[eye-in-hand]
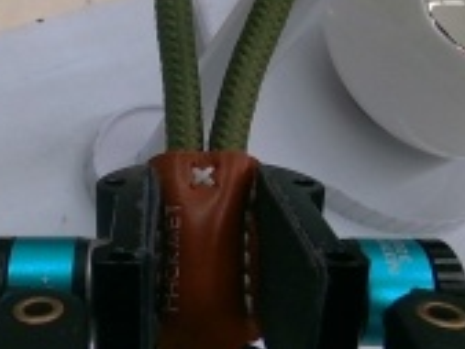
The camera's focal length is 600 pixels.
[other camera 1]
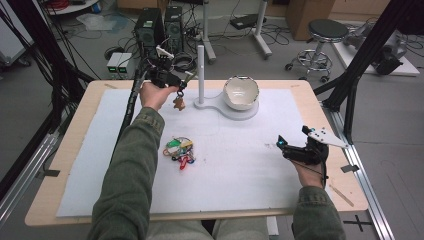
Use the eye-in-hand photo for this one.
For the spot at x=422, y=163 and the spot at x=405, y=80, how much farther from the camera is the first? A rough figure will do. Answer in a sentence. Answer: The spot at x=422, y=163 is 58 mm farther back.
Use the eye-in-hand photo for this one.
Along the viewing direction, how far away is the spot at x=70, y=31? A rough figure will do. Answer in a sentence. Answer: The depth is 273 mm.
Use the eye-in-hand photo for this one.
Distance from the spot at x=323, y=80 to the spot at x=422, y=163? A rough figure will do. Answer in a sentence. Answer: The distance is about 64 mm.
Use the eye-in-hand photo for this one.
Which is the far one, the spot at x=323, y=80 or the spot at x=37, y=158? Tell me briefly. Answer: The spot at x=323, y=80.
